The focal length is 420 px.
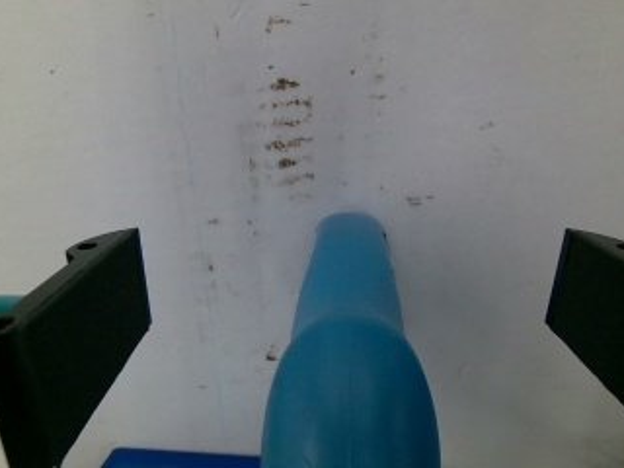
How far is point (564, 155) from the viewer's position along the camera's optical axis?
0.242 metres

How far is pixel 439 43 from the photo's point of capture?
23.2cm

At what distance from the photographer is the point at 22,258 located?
28.8 centimetres

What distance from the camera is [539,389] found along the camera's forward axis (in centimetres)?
28.4

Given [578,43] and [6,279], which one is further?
[6,279]

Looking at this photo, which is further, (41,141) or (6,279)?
(6,279)

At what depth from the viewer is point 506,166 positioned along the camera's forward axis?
246 millimetres

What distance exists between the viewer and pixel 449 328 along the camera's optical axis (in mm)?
277

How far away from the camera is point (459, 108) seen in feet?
0.786

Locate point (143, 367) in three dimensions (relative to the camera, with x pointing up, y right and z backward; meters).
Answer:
(-0.097, -0.122, -0.304)

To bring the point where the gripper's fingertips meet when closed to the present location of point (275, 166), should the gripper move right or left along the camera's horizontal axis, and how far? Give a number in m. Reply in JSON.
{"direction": "left", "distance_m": 0.031}

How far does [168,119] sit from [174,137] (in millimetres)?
11

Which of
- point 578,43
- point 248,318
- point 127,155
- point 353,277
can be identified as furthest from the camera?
point 248,318

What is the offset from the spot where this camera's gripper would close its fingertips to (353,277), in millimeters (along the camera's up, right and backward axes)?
(-14, 6, -48)

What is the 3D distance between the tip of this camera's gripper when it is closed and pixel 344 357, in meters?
0.033

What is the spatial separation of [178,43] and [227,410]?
24.8 centimetres

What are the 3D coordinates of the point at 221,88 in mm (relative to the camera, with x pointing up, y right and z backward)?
(85, -53, -247)

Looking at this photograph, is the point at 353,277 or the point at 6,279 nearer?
the point at 353,277

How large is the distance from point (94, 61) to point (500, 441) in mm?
364

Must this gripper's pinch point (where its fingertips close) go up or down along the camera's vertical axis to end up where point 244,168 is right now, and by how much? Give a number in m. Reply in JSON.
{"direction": "up", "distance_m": 0.042}

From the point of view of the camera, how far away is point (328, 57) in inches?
9.36

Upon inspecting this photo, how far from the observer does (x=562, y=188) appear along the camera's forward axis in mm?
247

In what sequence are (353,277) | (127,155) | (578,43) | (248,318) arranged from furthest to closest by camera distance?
(248,318) → (127,155) → (578,43) → (353,277)

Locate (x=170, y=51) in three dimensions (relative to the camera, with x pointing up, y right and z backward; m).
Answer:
(0.105, -0.082, -0.243)

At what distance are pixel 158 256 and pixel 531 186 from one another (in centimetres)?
23.6

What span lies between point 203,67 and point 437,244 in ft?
0.575
